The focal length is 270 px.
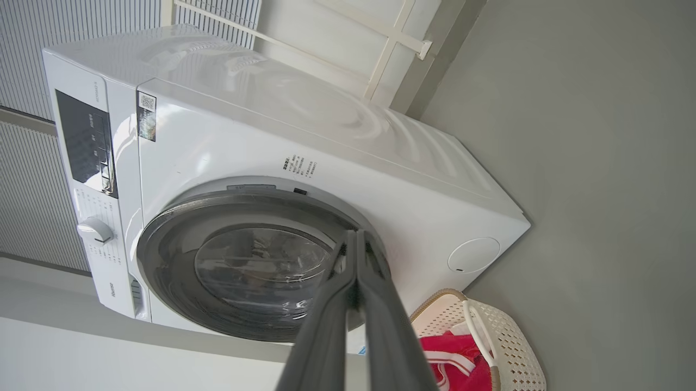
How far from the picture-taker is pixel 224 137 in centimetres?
36.8

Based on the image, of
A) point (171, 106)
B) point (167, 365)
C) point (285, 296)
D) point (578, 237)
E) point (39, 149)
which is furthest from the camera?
point (167, 365)

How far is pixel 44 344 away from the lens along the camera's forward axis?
1.48 m

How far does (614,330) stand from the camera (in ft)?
1.13

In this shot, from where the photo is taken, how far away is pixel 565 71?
52.5cm

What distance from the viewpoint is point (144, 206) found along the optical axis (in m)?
0.43

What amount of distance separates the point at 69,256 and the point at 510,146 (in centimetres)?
244.9

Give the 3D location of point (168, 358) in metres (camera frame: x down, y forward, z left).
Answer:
(1.002, 1.613, 1.071)

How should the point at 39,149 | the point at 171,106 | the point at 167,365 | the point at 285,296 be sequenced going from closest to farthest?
1. the point at 171,106
2. the point at 285,296
3. the point at 39,149
4. the point at 167,365

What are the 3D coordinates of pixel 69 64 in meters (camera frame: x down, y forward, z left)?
(-0.166, 0.322, 0.345)

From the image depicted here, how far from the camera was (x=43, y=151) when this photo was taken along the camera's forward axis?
4.046 ft

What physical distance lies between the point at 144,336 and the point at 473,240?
2076 mm

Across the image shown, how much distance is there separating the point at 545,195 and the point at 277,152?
1.649 ft

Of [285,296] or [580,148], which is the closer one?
[580,148]

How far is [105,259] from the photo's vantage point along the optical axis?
0.51 m

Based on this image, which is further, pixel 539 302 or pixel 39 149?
pixel 39 149

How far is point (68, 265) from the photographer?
1754mm

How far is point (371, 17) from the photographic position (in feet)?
3.23

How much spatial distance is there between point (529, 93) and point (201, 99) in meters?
0.68

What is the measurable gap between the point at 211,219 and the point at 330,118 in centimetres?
26.5

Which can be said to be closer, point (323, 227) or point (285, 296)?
point (323, 227)

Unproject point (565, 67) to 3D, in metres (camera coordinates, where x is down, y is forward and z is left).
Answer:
(-0.263, 0.528, -0.459)

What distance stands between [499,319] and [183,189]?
21.67 inches
